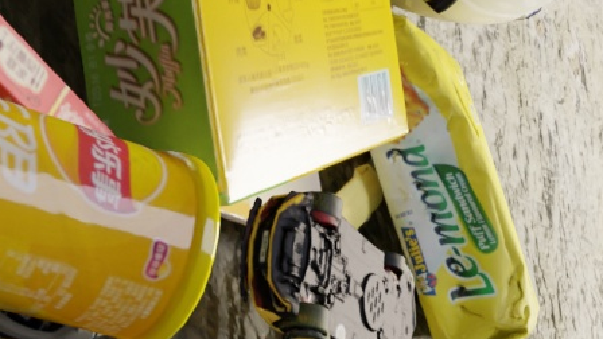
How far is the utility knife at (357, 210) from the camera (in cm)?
69.7
